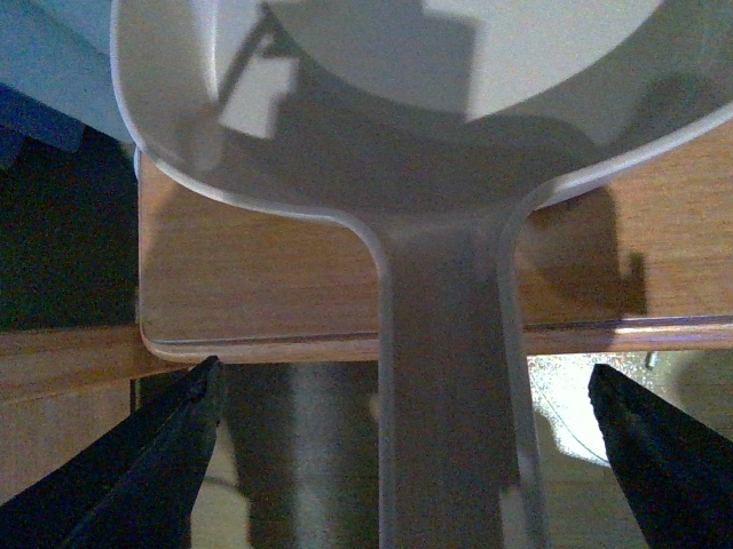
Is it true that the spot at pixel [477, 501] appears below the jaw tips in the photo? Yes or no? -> yes
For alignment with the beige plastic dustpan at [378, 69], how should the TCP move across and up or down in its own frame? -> left 0.4 centimetres; up 5.2 centimetres
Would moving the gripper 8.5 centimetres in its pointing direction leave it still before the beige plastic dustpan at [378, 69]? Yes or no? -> yes
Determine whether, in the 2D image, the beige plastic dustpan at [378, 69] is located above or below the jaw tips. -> above
